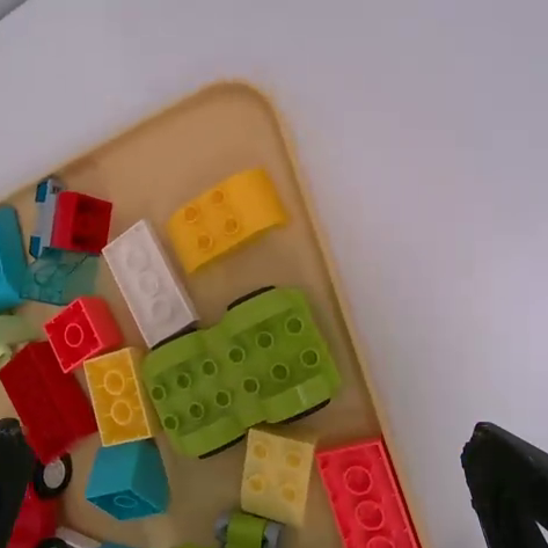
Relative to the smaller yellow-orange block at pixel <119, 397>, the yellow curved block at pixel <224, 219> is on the right in the image.
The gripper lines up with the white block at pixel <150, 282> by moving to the left.
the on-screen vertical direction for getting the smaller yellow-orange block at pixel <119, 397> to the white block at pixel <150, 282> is up
